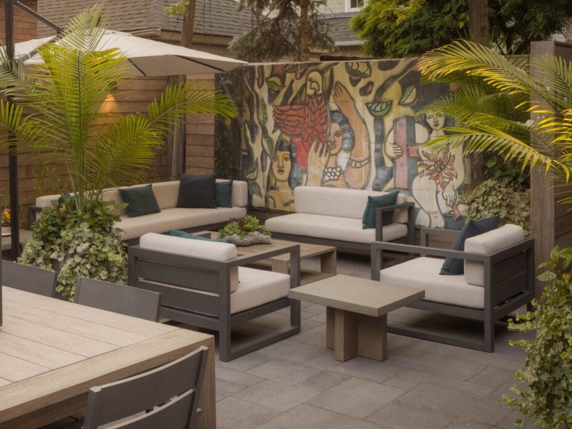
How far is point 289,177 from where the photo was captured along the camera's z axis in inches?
390

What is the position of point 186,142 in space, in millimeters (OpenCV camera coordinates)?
(-1368, -986, 10671)

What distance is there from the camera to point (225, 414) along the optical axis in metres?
4.43

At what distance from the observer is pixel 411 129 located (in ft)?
29.1

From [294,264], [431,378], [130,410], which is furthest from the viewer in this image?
[294,264]

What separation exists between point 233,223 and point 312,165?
2.68m

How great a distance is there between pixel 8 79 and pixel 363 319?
3.15 meters

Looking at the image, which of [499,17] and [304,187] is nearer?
[304,187]

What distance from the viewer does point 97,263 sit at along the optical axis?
18.0 feet

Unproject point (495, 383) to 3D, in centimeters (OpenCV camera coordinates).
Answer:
(130, 106, 516)

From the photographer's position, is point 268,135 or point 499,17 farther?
point 499,17

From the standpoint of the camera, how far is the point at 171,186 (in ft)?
31.1

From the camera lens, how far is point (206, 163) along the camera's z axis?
10.4 metres

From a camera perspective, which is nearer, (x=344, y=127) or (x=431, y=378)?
(x=431, y=378)

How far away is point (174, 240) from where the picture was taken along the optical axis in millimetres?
5782

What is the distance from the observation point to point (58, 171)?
870 cm

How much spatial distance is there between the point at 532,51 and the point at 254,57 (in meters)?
10.4

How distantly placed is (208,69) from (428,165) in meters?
2.60

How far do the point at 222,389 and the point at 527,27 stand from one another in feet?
45.0

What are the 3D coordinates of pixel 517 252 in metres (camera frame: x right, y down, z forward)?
(1.71, 0.28, 6.16)

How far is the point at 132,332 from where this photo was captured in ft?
9.81

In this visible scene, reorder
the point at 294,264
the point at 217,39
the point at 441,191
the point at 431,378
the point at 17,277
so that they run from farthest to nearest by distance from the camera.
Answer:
the point at 217,39
the point at 441,191
the point at 294,264
the point at 431,378
the point at 17,277

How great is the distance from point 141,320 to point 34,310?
0.48m
